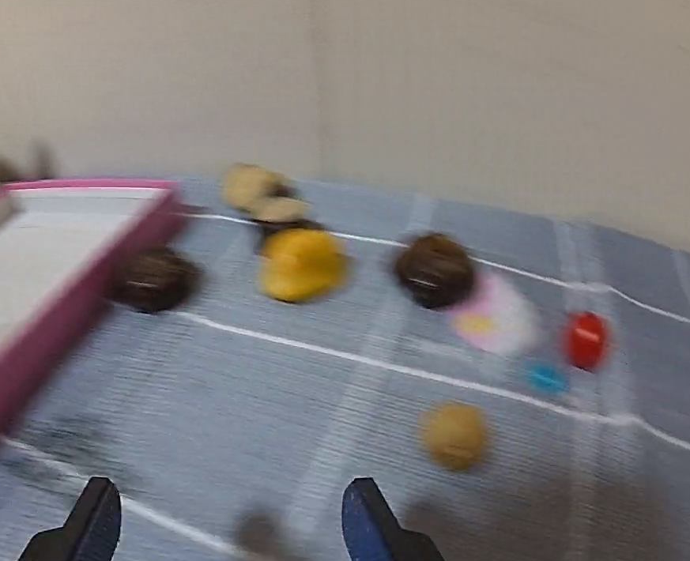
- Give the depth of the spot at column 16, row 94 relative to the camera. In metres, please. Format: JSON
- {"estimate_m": 0.398}
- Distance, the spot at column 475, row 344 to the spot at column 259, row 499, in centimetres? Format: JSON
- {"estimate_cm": 12.9}
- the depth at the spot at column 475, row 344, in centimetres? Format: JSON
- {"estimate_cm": 23.5}
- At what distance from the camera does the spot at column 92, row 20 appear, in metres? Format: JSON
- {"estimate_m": 0.343}
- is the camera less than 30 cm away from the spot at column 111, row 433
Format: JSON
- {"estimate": true}
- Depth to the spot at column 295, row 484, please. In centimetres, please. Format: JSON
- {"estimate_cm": 17.0}
